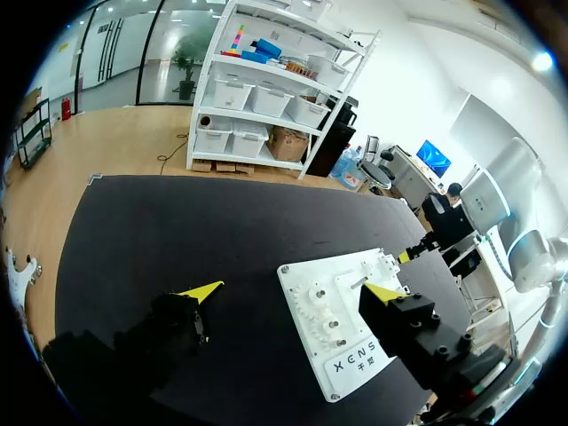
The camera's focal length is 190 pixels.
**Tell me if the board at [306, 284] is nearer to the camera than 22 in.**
yes

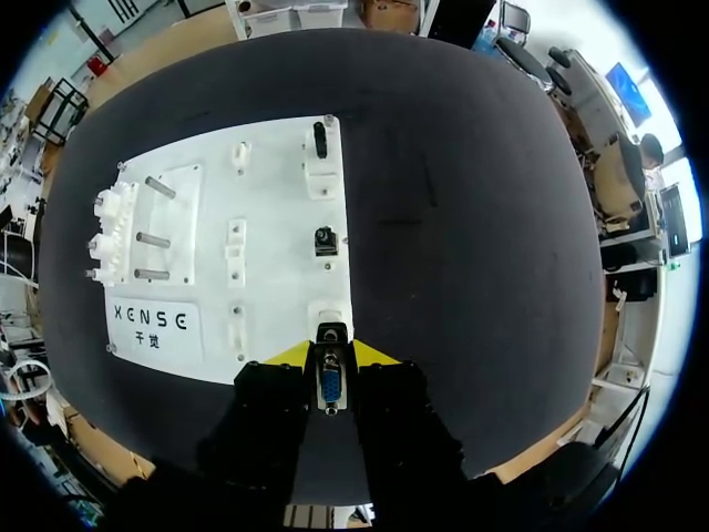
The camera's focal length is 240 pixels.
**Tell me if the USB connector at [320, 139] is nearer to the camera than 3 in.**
no

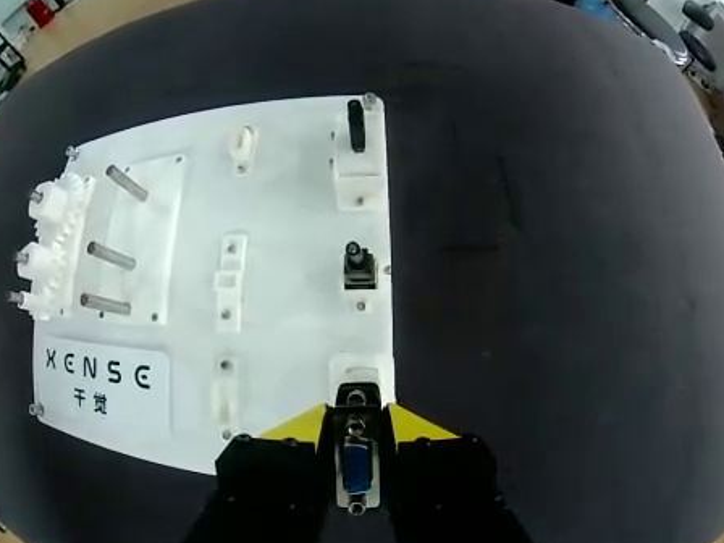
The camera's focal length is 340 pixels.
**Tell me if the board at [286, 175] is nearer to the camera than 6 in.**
no

